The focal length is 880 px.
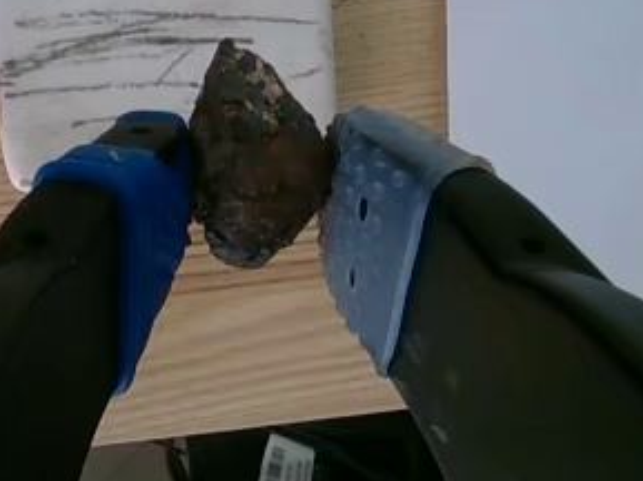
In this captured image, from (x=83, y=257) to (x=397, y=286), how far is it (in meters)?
0.044

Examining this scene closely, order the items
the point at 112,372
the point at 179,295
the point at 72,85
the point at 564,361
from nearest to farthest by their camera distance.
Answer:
the point at 564,361 → the point at 112,372 → the point at 72,85 → the point at 179,295

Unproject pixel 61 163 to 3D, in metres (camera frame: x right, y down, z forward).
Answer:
(-0.035, -0.010, 0.113)

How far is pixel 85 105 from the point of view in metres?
0.145

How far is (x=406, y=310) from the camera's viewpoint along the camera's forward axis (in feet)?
0.409

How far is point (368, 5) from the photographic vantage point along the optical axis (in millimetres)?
160

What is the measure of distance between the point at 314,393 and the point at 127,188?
0.097 metres

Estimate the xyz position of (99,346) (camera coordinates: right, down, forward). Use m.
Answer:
(-0.029, 0.014, 0.111)

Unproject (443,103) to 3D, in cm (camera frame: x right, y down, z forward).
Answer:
(2.3, -2.7, 17.2)

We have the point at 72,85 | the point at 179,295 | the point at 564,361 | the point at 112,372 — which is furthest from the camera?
the point at 179,295

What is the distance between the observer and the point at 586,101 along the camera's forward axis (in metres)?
0.178

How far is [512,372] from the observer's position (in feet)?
0.342

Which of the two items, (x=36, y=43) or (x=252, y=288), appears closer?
(x=36, y=43)

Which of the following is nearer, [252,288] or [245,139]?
[245,139]

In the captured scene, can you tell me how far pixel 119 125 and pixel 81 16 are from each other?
0.025 metres

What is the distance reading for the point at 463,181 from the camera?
115mm

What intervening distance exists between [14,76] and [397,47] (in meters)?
0.070

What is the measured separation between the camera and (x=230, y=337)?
18.7 centimetres

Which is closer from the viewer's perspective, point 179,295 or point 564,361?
point 564,361

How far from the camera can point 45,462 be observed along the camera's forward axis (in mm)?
97

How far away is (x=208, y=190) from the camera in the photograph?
0.131 metres

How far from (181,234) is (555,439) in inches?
2.36

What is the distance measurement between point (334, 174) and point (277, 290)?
54 mm
